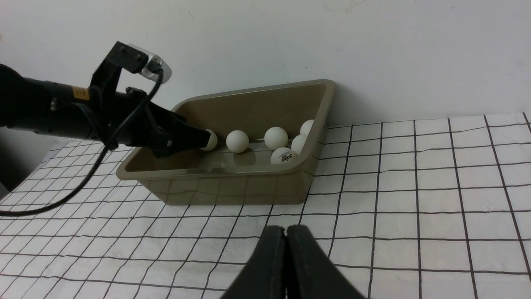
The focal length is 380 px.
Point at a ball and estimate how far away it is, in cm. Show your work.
Pixel: (237, 141)
Edge pixels: (229, 133), (245, 149)
Size in the image = sqrt((245 - 229)**2 + (149 - 133)**2) = 23 px
Actual size ~ 3.9 cm
Distance = focal length * actual size / size in the image = 380 * 3.9 / 23 = 64.4 cm
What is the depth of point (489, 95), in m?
0.536
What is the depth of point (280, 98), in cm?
62.2
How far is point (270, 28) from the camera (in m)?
0.576
